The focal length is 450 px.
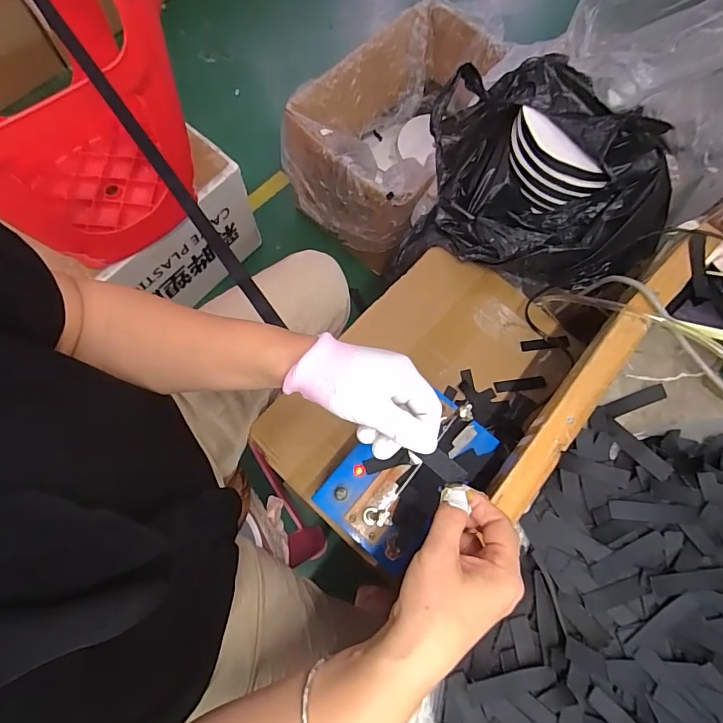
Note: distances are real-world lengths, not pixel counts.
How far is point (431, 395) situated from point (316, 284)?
386 millimetres

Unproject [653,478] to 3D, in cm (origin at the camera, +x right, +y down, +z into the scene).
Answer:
(25.7, 10.3, 39.2)

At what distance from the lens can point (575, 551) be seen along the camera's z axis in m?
0.381

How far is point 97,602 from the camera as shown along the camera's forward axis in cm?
20.9

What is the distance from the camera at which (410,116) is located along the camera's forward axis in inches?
47.28

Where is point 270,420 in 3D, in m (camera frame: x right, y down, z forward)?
(-0.121, 0.078, 0.592)

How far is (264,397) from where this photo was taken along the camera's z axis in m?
0.604

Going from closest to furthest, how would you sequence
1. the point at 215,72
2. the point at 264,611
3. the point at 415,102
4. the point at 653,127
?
the point at 264,611, the point at 653,127, the point at 415,102, the point at 215,72

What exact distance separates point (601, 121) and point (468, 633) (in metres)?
0.654

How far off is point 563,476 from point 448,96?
2.019 ft

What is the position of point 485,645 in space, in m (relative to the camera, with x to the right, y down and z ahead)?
(0.100, 0.231, 0.363)

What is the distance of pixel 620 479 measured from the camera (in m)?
0.400

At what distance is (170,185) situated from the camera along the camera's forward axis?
0.454 m

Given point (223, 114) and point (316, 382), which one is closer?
point (316, 382)

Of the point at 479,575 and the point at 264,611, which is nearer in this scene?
the point at 479,575

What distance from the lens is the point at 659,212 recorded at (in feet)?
2.088

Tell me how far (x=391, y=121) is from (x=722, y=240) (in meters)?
0.923

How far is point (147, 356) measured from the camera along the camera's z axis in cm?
34.2

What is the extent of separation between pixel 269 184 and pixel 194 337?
3.384ft

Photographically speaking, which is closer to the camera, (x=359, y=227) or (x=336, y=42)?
(x=359, y=227)

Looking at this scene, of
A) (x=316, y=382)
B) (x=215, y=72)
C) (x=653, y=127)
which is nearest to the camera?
(x=316, y=382)

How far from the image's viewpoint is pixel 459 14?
1.018 meters
